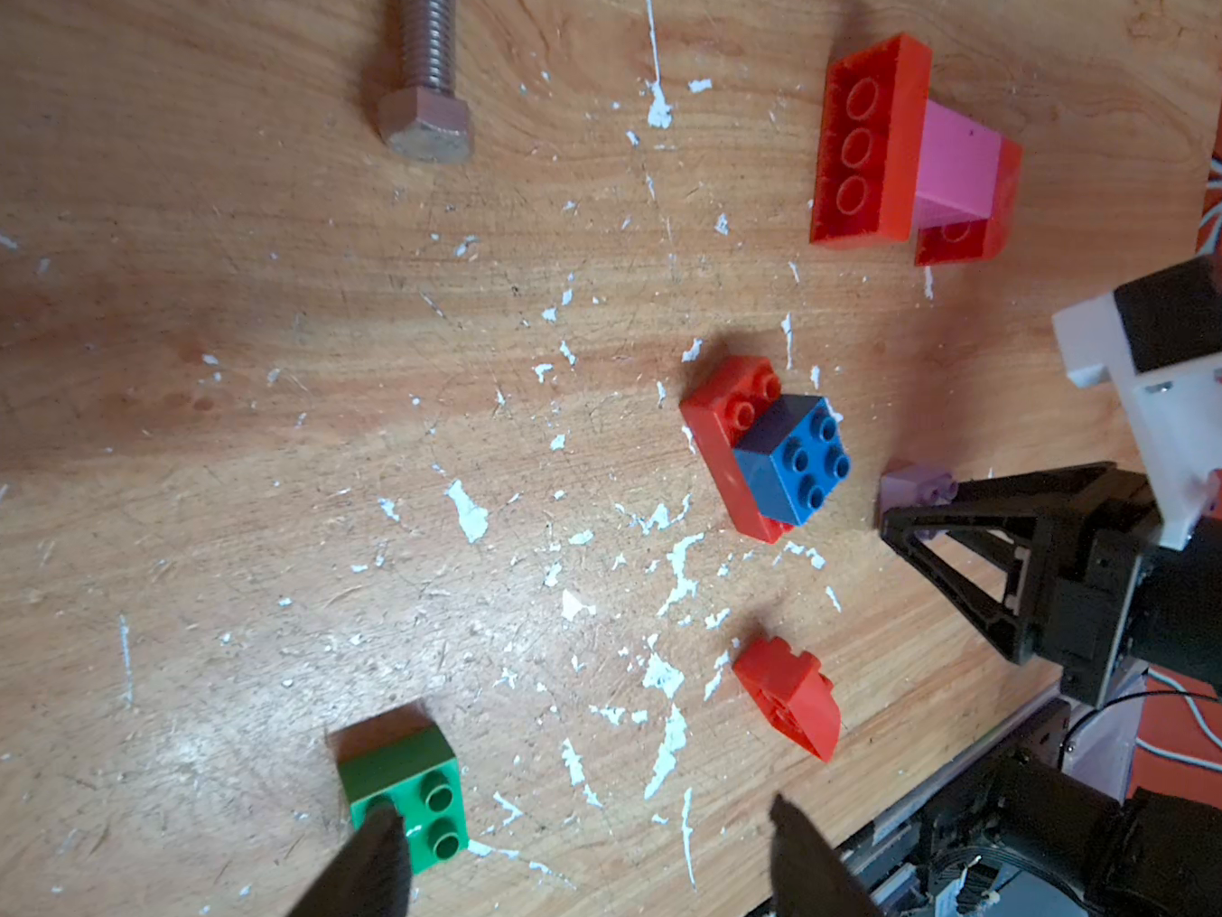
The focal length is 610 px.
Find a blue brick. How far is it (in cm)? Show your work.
Location: (795, 461)
Opposite edges: (756, 421), (830, 491)
Apparent size = sqrt((830 - 756)**2 + (491 - 421)**2) = 102 px
Actual size ~ 3.8 cm
Depth = focal length * actual size / apparent size = 610 * 3.8 / 102 = 22.7 cm
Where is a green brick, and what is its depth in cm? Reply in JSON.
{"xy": [409, 773], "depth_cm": 17.7}
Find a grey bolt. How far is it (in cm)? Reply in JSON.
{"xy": [421, 115], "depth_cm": 14.5}
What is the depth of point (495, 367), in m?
0.188
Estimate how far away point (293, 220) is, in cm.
15.3
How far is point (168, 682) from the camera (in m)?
0.156
